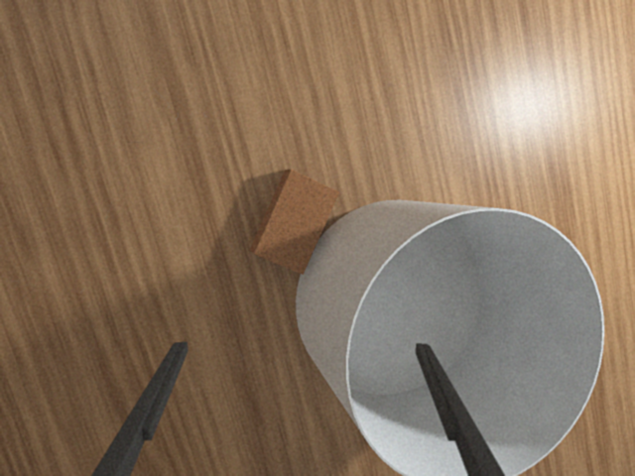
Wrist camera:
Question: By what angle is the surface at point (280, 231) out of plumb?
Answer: about 90°

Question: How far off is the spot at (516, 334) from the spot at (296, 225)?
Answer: about 222 millimeters

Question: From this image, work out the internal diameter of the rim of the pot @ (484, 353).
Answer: about 192 millimeters

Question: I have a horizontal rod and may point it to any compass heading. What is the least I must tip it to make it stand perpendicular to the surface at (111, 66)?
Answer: about 90°

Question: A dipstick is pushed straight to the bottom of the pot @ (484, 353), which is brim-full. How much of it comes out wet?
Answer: about 152 millimeters

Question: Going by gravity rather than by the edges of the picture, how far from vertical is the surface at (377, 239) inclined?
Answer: about 0°

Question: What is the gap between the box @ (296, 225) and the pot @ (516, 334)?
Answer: about 4 millimeters

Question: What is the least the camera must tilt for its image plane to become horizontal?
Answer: about 16°

